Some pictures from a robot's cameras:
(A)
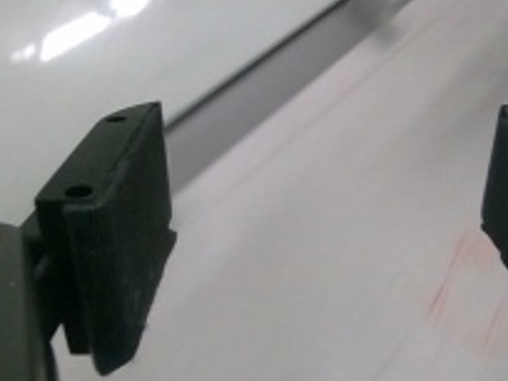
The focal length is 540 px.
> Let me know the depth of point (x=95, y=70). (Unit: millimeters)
196
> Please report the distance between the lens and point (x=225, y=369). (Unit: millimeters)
185
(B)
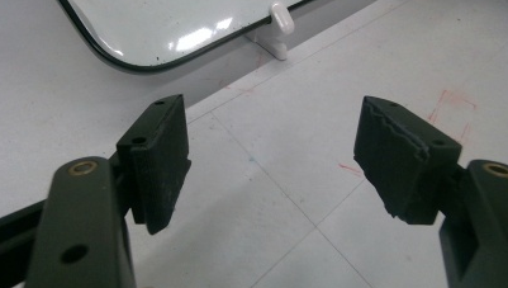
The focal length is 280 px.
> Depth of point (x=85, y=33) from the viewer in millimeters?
132
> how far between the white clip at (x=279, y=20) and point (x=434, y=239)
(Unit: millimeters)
157
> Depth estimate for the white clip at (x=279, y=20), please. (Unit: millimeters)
180
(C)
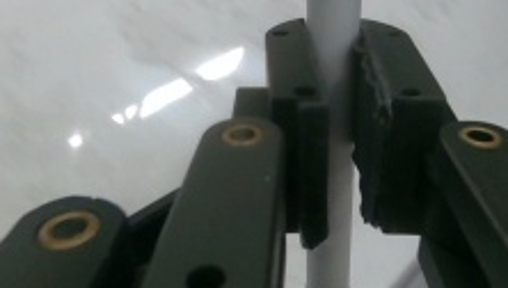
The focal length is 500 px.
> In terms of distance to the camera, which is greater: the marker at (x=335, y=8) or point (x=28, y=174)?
point (x=28, y=174)
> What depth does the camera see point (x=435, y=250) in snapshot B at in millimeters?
139
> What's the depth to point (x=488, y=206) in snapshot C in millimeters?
62
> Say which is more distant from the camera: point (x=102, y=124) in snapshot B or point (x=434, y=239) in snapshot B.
point (x=102, y=124) in snapshot B
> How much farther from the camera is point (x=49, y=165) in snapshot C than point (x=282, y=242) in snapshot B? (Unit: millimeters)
51
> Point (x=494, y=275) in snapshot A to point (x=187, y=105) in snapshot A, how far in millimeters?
140
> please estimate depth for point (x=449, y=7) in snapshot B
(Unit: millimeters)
270
